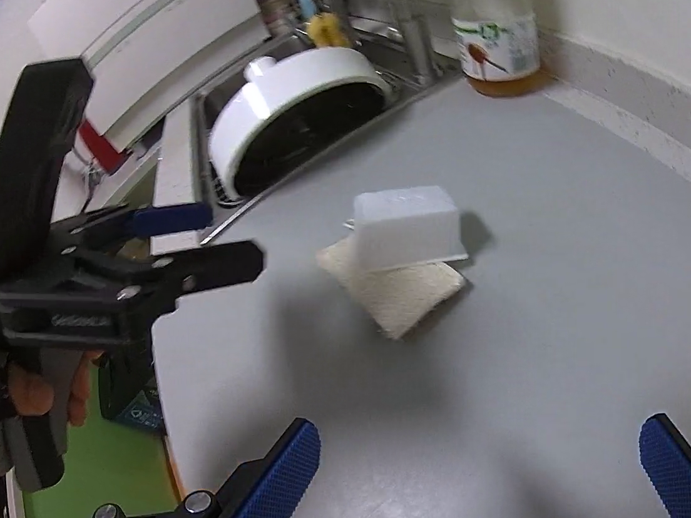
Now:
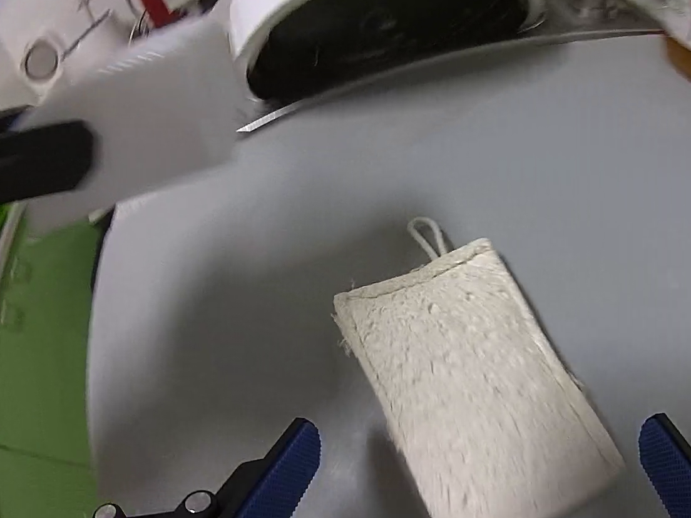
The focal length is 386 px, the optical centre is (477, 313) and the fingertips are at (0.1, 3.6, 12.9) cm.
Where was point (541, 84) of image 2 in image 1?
[405, 135]
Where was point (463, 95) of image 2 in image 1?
[359, 158]
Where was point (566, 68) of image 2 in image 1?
[416, 121]
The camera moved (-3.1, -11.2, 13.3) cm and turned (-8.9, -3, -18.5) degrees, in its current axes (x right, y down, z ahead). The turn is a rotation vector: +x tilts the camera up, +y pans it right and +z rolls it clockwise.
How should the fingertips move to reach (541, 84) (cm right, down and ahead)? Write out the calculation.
Same point in image 1: (405, 135)
Lens distortion: too large to triangulate
Depth: about 20.3 cm
Right of the camera: about 3.9 cm
Down from the camera: about -14.0 cm
Offset = (right, down, depth) - fingertips = (3.9, -14.0, 20.3) - (0.1, 3.6, 12.9) = (3.8, -17.6, 7.4) cm
Between the fingers? no
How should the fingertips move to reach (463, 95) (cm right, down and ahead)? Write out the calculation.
Same point in image 1: (359, 158)
Lens distortion: too large to triangulate
Depth: about 20.3 cm
Right of the camera: about -0.8 cm
Down from the camera: about -13.0 cm
Offset = (right, down, depth) - fingertips = (-0.8, -13.0, 20.3) - (0.1, 3.6, 12.9) = (-0.9, -16.6, 7.4) cm
Between the fingers? no
